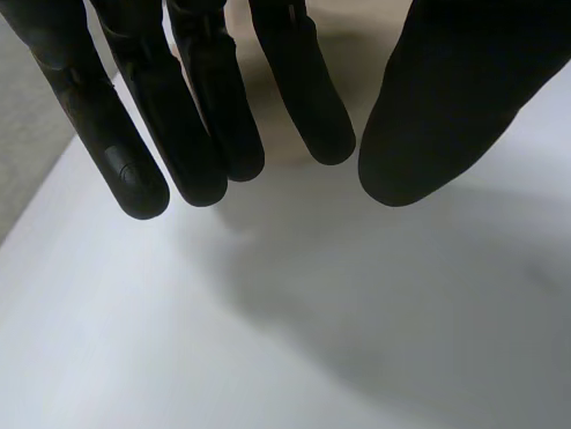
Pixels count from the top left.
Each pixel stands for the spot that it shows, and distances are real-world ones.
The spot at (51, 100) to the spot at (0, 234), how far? About 160 mm.
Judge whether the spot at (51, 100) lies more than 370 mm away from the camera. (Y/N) Y.
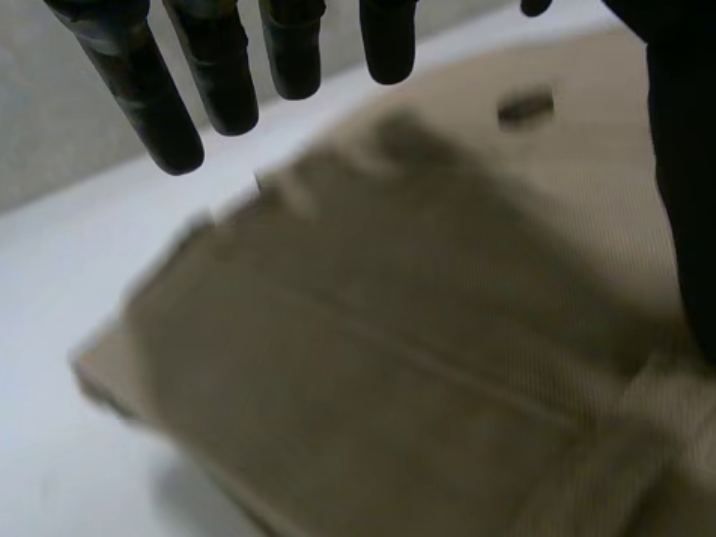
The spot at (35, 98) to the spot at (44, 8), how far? About 84 mm.
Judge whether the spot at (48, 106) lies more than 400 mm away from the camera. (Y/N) Y.
